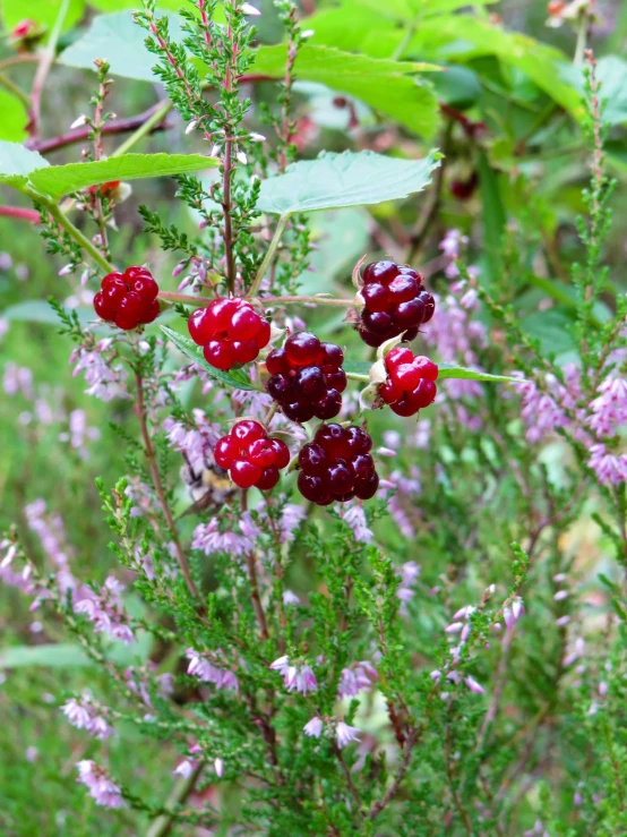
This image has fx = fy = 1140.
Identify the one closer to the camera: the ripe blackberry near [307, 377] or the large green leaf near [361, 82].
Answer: The ripe blackberry, by the look of it.
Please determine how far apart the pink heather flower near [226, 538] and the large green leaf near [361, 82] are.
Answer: Straight line: 134 millimetres.
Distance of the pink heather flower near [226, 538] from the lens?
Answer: It's roughly 255 millimetres from the lens.
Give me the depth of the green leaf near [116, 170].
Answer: Around 214 millimetres.
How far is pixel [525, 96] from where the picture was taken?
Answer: That's 412 millimetres.
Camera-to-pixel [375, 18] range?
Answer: The camera is 382 millimetres from pixel [375, 18].
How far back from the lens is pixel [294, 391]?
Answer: The depth is 213 millimetres.
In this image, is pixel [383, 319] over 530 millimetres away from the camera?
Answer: No
